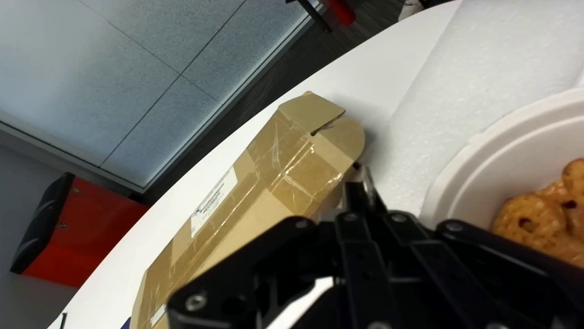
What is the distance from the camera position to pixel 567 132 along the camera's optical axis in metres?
0.168

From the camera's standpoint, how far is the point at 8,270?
175.3cm

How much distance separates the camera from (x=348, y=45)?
74.02 inches

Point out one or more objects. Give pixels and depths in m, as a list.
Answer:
- spatula [368, 185]: 0.159 m

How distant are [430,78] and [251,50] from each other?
7.686 feet

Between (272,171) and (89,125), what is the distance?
2.691 metres

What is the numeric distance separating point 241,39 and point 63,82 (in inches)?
48.34

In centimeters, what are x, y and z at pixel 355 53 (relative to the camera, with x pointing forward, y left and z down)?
(40.5, -7.4, -13.6)

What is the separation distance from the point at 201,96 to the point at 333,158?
2505 mm

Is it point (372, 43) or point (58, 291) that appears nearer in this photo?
point (372, 43)

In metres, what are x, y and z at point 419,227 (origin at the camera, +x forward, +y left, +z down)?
(0.122, -0.045, 0.023)

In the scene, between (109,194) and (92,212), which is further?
(109,194)

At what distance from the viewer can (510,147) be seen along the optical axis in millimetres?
178

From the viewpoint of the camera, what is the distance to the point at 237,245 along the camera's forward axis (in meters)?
0.274

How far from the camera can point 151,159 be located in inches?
111.92

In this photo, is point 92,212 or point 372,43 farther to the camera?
point 92,212

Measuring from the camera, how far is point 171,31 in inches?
87.90

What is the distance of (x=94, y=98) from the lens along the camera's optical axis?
2371 mm
